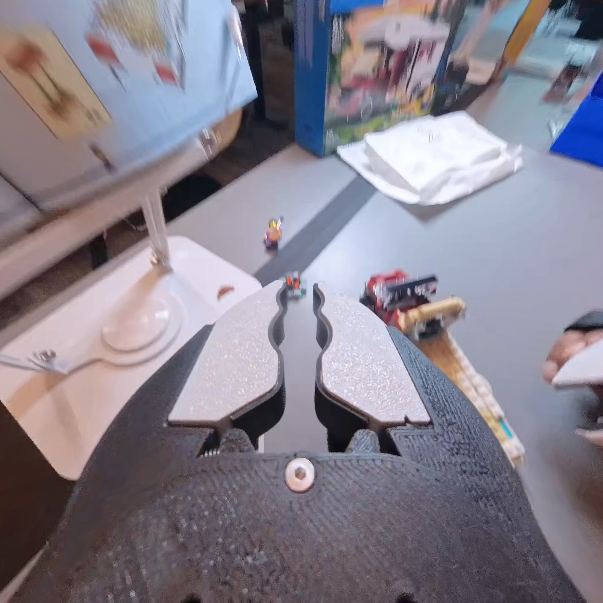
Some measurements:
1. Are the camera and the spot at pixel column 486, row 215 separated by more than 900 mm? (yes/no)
No.
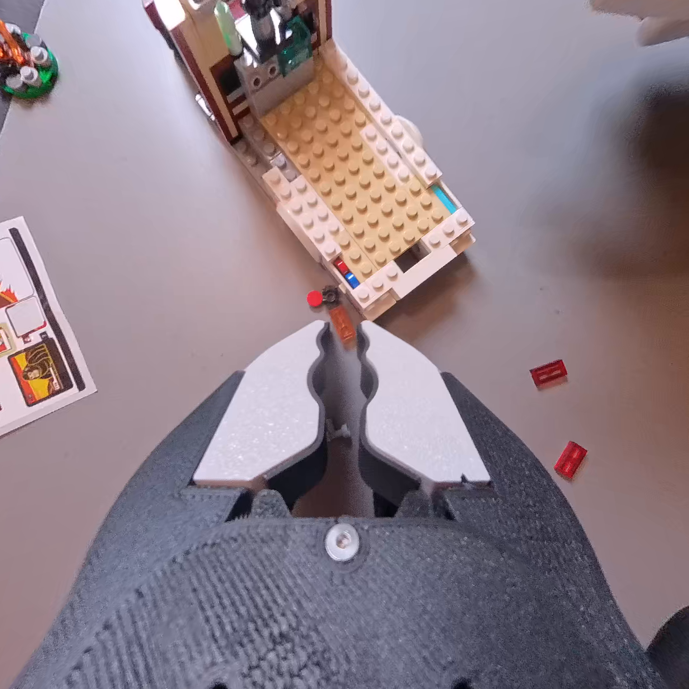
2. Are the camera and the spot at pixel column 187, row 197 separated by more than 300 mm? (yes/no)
No.
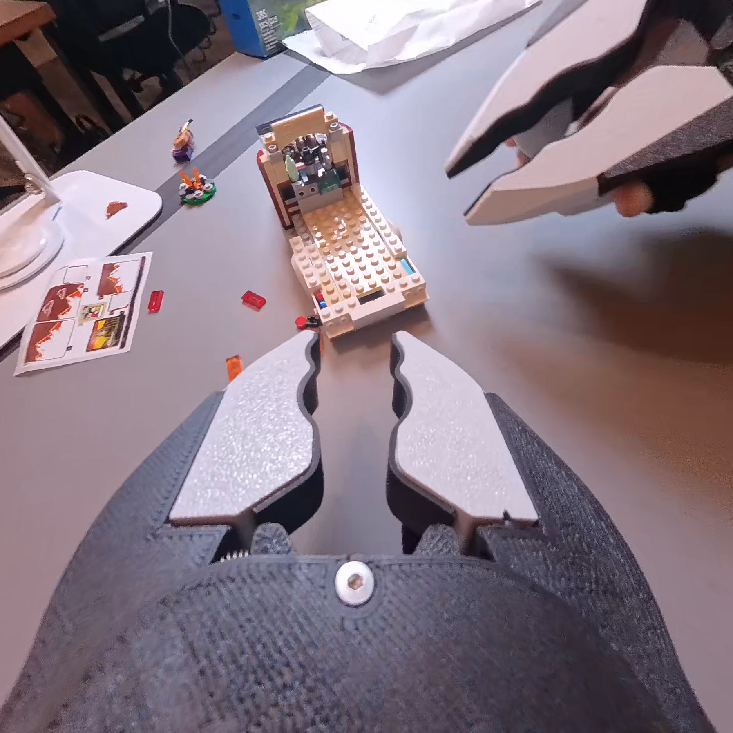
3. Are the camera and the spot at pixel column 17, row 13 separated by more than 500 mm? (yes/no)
Yes.
